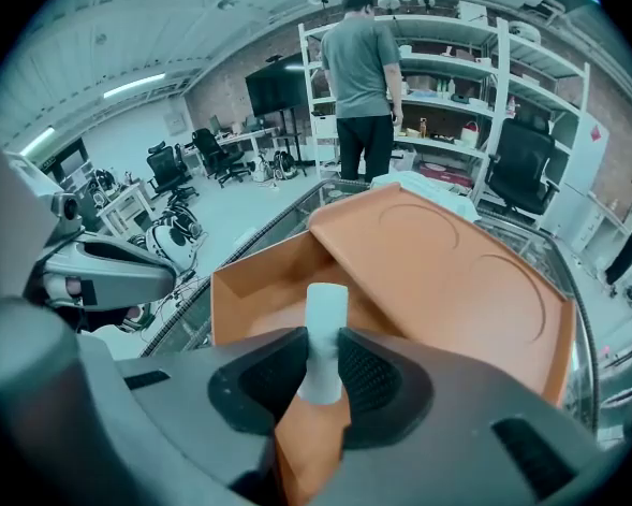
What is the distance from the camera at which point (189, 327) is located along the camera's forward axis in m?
0.183

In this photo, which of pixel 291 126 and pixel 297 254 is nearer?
pixel 297 254

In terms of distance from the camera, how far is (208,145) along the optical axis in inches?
90.60

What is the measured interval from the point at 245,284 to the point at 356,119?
44.75 inches

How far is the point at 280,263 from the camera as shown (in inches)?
6.99

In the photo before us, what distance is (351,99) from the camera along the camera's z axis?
2.419ft

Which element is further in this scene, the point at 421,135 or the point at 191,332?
the point at 421,135

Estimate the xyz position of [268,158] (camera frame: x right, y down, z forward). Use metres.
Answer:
(-0.974, -1.909, 2.936)

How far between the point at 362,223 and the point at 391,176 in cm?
19.5

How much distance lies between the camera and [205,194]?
8.041 feet

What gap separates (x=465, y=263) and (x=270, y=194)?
2160 mm

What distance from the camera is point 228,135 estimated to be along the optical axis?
278.3 centimetres

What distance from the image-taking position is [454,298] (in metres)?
0.094

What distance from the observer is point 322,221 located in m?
0.162

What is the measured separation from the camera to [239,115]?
8.509 ft

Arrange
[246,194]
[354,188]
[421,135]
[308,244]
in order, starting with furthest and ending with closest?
[246,194], [421,135], [354,188], [308,244]

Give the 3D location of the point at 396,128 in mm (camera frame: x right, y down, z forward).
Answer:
(816, -1278, 1287)

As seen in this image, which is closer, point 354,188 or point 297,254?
point 297,254

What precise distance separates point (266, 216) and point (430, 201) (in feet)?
5.390

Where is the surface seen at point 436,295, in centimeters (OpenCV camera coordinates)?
(8.6, 3.2, 9.8)

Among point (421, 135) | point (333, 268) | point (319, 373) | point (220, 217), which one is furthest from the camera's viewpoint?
point (220, 217)

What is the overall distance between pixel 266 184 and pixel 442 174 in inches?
91.93

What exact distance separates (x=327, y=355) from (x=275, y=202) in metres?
1.907
